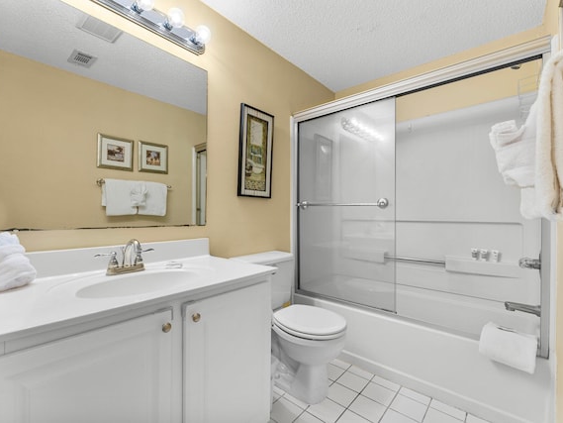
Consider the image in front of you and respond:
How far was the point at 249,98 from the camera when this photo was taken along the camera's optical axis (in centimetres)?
195

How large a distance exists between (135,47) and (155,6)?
0.93 ft

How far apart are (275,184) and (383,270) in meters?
1.02

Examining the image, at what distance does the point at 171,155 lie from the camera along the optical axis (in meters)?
1.48

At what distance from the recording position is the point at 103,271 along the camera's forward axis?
3.89 ft

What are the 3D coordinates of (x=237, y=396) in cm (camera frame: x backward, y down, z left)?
(-111, 76, 18)

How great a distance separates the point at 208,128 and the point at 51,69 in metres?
0.77

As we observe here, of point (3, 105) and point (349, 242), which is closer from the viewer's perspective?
point (3, 105)

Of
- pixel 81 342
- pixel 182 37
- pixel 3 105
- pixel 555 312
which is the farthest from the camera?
pixel 182 37

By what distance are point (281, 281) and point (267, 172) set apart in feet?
2.63

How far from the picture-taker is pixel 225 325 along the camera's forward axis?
1054 millimetres

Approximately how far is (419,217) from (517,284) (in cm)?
76

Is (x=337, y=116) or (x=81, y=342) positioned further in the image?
(x=337, y=116)

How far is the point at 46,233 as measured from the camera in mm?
1101

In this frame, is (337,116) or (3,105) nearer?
(3,105)

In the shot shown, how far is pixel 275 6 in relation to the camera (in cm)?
168

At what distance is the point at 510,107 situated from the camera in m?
1.97

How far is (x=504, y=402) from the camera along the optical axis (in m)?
1.40

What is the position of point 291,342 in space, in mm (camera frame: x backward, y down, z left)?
(-1486, 711, -51)

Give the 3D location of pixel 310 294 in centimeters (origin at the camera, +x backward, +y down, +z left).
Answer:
(-223, 68, -23)

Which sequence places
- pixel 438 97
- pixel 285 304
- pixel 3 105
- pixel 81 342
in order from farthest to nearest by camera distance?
pixel 438 97 > pixel 285 304 > pixel 3 105 > pixel 81 342

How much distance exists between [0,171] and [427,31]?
249cm

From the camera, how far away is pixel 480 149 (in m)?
2.10
